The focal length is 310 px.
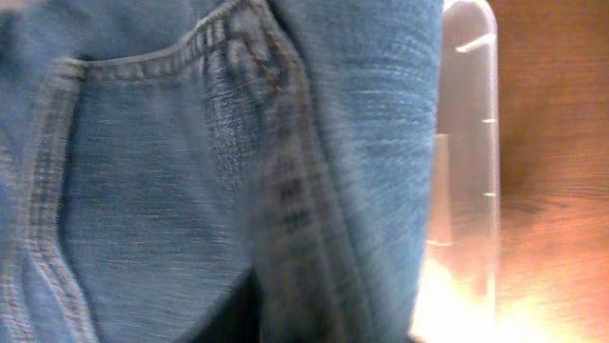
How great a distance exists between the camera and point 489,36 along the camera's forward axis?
0.211 metres

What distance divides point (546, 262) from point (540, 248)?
0.84 inches

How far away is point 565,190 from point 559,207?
2.3 cm

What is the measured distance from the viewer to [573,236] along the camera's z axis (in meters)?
0.399

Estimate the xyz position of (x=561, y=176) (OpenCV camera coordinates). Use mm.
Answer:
(329, 6, 392)

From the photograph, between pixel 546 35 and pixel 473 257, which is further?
pixel 546 35

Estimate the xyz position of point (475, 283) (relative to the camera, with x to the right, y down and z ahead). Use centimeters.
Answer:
(12.7, 8.3, 22.9)

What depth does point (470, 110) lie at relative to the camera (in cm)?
22.4

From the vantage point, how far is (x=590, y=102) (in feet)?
1.303

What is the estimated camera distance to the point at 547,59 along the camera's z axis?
381 millimetres

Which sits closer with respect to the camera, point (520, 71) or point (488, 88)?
point (488, 88)

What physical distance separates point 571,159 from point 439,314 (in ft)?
0.994

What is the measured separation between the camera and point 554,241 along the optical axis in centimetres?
39.3

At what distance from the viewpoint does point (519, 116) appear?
375mm

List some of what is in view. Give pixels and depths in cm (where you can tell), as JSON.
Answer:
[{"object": "jeans", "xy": [189, 191]}, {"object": "container", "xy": [468, 114], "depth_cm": 22.5}]

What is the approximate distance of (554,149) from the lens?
38.8 centimetres

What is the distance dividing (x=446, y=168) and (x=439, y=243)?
0.205 feet

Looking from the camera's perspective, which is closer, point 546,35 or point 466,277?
point 466,277
